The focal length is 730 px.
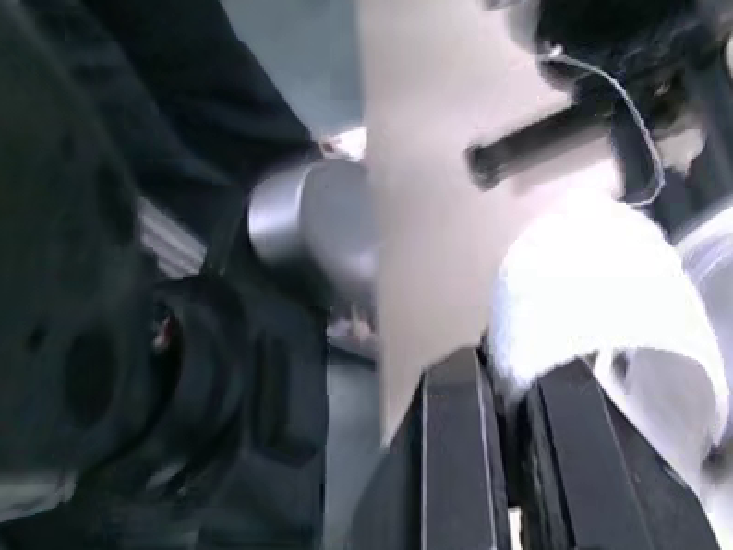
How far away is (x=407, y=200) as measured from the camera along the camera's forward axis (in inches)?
10.44

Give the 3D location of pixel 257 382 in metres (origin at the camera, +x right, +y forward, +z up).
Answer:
(-0.050, 0.340, -0.051)

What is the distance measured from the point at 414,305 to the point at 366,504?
0.178m

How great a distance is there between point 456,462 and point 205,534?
28.6 cm

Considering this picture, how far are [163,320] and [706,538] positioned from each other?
0.859ft

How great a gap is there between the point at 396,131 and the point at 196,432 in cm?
15.1

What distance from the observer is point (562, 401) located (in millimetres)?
73

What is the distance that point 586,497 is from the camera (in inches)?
2.47

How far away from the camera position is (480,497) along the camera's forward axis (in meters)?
0.065

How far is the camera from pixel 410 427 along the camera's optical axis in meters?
0.076

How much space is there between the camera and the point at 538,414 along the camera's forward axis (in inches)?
2.87

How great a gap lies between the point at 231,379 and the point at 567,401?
0.268 meters

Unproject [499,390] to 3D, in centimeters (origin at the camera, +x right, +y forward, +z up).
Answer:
(1.5, 8.0, -1.3)

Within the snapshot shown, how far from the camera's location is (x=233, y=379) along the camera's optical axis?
0.328 m

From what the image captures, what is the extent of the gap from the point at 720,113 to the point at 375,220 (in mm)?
130

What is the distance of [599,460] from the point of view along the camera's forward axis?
66mm

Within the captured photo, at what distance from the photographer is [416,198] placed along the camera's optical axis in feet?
0.865

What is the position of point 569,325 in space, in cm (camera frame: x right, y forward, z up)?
(2.4, 8.1, -0.6)
